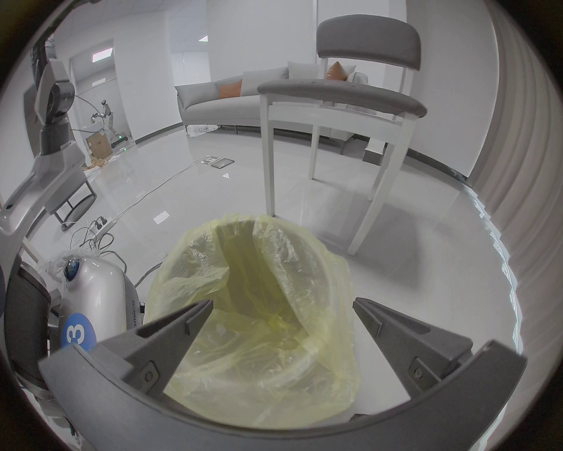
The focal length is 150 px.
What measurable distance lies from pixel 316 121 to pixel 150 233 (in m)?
0.737

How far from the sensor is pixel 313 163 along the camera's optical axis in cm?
75.5

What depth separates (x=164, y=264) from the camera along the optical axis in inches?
6.98

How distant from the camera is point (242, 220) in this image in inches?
9.52

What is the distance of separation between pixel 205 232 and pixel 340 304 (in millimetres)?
213

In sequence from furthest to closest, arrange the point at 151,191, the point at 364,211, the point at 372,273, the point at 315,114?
the point at 151,191 > the point at 364,211 > the point at 372,273 > the point at 315,114

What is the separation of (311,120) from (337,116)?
6.1cm

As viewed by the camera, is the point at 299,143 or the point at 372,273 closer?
the point at 372,273

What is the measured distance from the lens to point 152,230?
0.548 m

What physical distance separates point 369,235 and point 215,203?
26.51 inches

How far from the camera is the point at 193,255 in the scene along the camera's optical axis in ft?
0.659

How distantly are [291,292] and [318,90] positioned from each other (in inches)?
13.73

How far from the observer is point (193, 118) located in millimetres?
1650

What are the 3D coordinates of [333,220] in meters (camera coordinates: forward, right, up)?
(0.586, 0.208, 0.022)

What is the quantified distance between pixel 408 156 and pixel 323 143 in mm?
1038

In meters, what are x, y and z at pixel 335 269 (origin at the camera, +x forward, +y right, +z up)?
(0.183, 0.069, -0.055)

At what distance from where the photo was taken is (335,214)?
0.610m

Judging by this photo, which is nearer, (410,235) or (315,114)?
(315,114)

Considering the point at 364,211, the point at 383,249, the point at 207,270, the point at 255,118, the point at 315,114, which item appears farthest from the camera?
the point at 255,118

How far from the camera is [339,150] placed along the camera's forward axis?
1.189 meters

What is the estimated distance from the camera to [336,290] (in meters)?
0.162

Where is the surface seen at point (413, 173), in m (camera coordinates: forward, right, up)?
(1.000, 1.135, 0.451)
